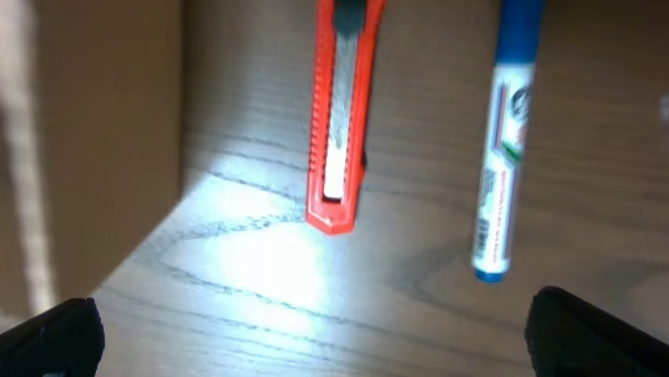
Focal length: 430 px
The camera is separated from the point at <238, 41> by 18.7 centimeters.
Weighing the point at <299, 125> against the point at <164, 344> for camera distance, the nearer is the point at <299, 125>.
The estimated depth of the point at <261, 373> from the camera is 25.3 centimeters.
From where the picture was taken, the point at <364, 191> is about 20.9 centimeters away.
Seen from the camera, the point at <506, 72> lies at a depth of 17.4 centimeters.
The estimated depth of the point at <415, 304> from the camera is 23.0 centimeters.
